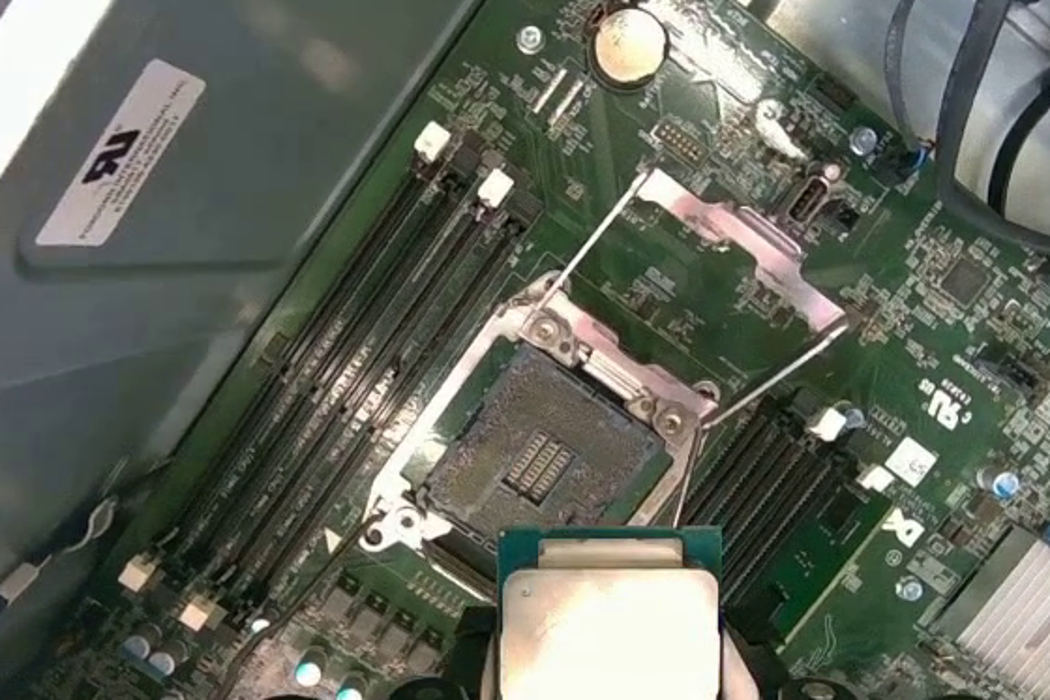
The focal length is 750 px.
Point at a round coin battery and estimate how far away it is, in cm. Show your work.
Position in the image: (625, 45)
Endpoints: (596, 79), (657, 18)
Span in the image = sqrt((657 - 596)^2 + (79 - 18)^2) = 86 px
Real span ≈ 2.3 cm
Depth = focal length * real span / span in the image = 750 * 2.3 / 86 = 20.1 cm
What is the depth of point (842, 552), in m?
0.20
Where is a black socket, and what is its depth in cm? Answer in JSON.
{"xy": [533, 451], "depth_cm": 22.5}
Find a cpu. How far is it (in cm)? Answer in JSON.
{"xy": [610, 669], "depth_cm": 14.5}
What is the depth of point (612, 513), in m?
0.23
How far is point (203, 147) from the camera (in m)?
0.12
